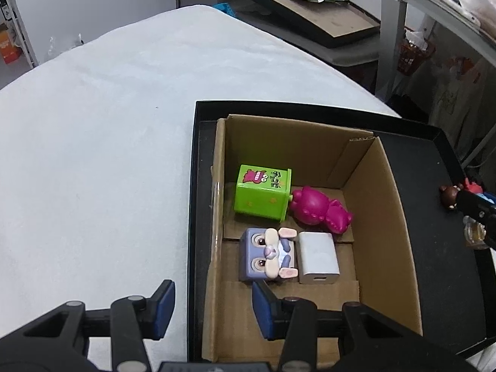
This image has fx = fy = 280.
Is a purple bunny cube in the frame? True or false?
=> True
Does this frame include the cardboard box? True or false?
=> True
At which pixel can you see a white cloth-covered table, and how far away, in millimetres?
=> (67,156), 339 mm
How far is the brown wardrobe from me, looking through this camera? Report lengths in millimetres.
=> No brown wardrobe in view
